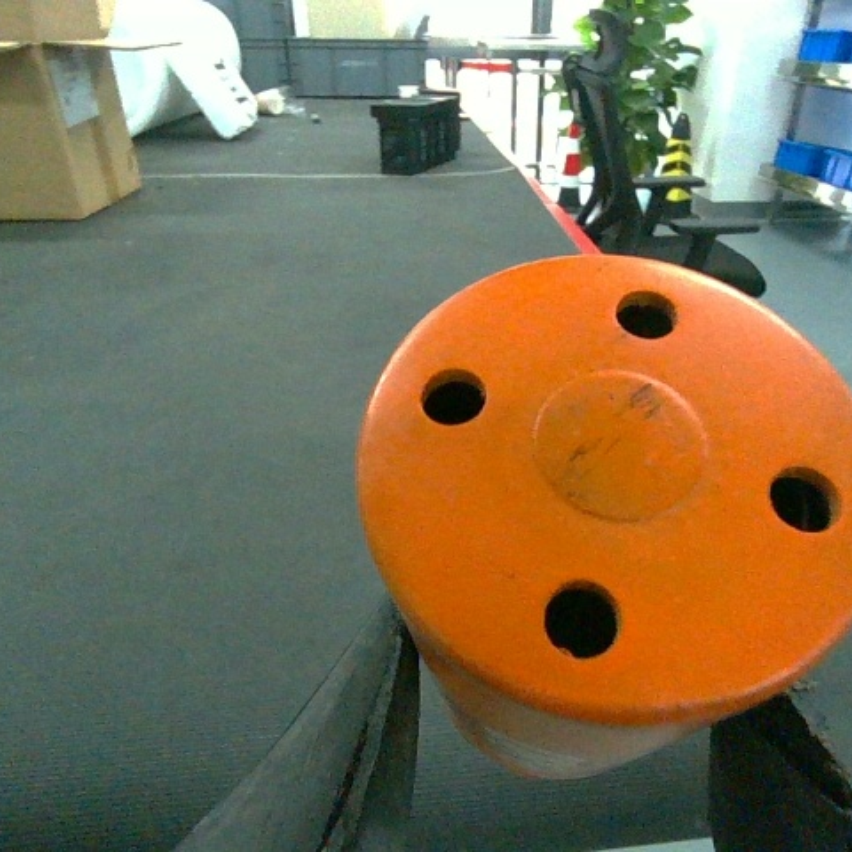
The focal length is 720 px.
Operator: Is the width of the orange cap at (623, 490) above 3.3 cm? Answer yes or no.
Robot: Yes
